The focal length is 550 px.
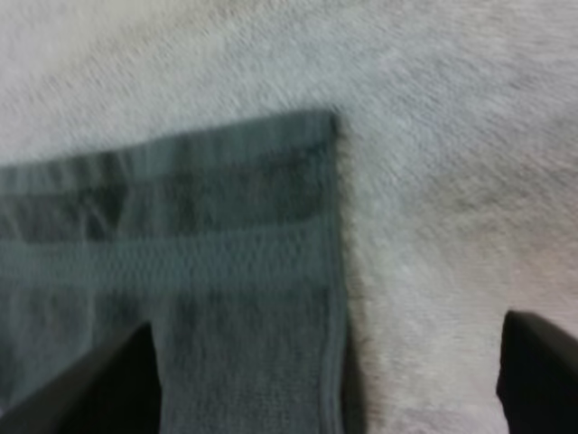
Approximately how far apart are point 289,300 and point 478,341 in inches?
3.03

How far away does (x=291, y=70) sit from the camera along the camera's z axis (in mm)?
233

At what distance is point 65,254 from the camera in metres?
0.301

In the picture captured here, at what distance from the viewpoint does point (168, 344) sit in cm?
25.6

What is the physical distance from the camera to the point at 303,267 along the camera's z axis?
228 mm

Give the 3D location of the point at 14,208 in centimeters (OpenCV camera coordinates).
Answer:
(-17.2, -1.0, 33.9)

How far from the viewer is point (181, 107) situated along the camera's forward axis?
10.53 inches

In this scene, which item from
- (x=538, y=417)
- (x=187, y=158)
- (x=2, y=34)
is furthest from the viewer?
(x=2, y=34)

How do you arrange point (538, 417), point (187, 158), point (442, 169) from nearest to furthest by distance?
point (538, 417) < point (442, 169) < point (187, 158)

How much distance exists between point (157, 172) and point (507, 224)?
16.7cm

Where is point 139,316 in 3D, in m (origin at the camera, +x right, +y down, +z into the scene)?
(-0.075, 0.044, 0.267)

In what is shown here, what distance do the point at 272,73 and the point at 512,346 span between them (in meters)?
0.171

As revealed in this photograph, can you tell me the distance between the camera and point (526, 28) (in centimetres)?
18.3

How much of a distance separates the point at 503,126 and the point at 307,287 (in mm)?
97

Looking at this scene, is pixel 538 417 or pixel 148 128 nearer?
pixel 538 417

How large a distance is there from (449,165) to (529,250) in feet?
0.130

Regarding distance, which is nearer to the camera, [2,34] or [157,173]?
[157,173]

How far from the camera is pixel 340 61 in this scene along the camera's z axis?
0.220 metres

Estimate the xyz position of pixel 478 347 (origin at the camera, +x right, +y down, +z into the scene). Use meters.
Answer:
(0.063, 0.042, 0.190)

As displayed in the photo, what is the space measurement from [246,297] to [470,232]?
0.327 ft

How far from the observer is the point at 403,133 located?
8.09 inches

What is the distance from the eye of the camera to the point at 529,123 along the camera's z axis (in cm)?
18.2
